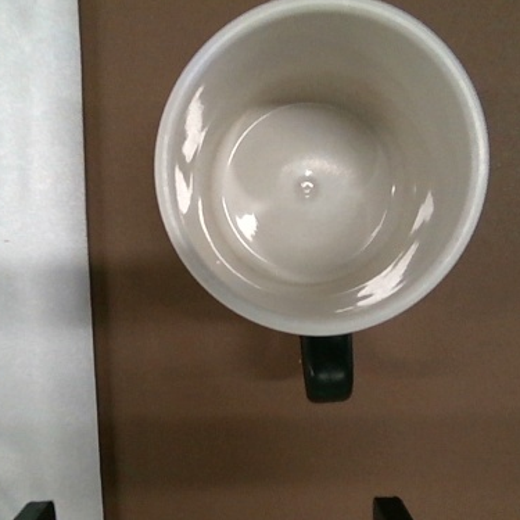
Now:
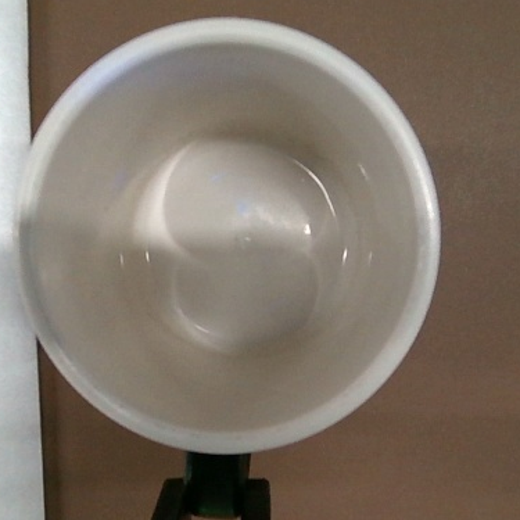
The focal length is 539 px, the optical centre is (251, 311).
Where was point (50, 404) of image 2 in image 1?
[104, 330]
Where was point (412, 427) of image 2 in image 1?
[458, 343]
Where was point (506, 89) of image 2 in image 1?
out of view
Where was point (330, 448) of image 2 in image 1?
[378, 367]
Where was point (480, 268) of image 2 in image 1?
out of view
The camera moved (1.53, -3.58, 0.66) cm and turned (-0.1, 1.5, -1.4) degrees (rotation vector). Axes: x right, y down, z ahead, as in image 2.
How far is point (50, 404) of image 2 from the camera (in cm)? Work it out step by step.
Same point in image 1: (104, 330)
Lens distortion: small
With the camera's turn undone = (104, 330) rotated by (0.1, -1.5, 1.4) degrees = (88, 325)
Disparity in y = 325 - 404 = -79 px
Pixels from centre = 325 - 311 = 14 px
Depth = (focal length * move down - pixels from centre * move ahead) / disparity = (539 * (-3.58) - 14 * 0.66) / (-79) = (-1929.62 - 9.24) / (-79) = -1938.86 / (-79) = 24.5 cm
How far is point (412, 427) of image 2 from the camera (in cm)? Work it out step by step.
Same point in image 1: (458, 343)
Lens distortion: small
With the camera's turn undone = (458, 343) rotated by (0.1, -1.5, 1.4) degrees = (441, 347)
Disparity in y = 347 - 427 = -80 px
Pixels from centre = 347 - 311 = 36 px
Depth = (focal length * move down - pixels from centre * move ahead) / disparity = (539 * (-3.58) - 36 * 0.66) / (-80) = (-1929.62 - 23.76) / (-80) = -1953.38 / (-80) = 24.4 cm
